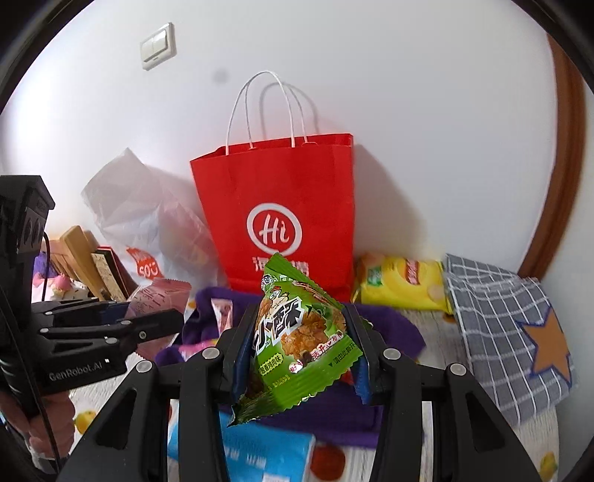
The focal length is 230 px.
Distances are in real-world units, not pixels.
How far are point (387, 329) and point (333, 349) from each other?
0.267 meters

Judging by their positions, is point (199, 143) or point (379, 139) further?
point (199, 143)

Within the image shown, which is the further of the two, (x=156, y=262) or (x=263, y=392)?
(x=156, y=262)

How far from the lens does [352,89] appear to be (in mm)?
272

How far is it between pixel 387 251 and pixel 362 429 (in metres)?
0.325

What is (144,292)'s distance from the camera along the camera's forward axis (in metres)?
0.146

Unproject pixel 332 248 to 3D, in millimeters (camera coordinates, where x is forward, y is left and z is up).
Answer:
(313, -41, 5)

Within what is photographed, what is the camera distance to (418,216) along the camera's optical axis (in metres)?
0.375

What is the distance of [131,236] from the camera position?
0.315 metres

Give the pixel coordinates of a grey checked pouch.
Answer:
[501,334]

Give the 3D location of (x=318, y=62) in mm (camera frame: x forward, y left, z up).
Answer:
(253, -25, 283)

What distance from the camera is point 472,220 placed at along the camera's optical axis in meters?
0.351

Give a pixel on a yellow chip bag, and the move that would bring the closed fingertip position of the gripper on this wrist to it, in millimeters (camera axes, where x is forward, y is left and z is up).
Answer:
(401,282), offset (234, -169, -14)

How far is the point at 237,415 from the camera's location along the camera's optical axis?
76mm

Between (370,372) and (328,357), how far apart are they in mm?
16

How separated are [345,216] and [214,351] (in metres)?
0.235

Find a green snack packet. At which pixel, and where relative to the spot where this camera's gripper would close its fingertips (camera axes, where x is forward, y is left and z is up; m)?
(301,334), offset (-0.048, 0.001, 0.006)

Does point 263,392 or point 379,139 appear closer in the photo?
point 263,392

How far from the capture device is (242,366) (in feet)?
0.248

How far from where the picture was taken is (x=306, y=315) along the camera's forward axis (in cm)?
8.6
